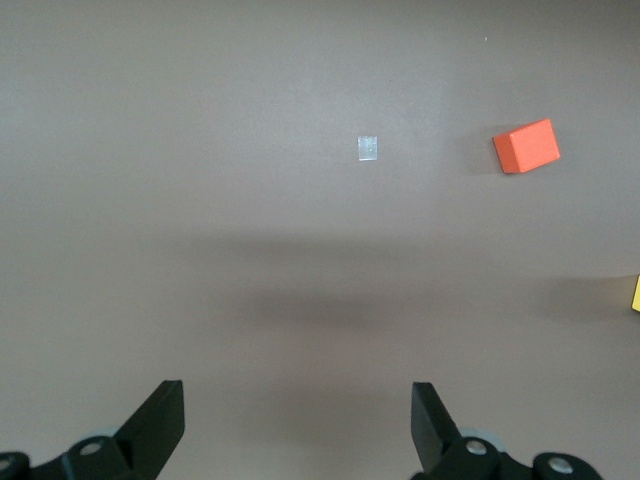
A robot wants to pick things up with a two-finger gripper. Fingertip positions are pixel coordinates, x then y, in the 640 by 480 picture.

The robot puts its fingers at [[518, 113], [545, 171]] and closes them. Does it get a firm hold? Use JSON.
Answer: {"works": true}

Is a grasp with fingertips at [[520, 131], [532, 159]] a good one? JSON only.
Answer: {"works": false, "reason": "too_narrow"}

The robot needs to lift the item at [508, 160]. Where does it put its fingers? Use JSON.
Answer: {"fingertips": [[509, 113], [537, 178]]}

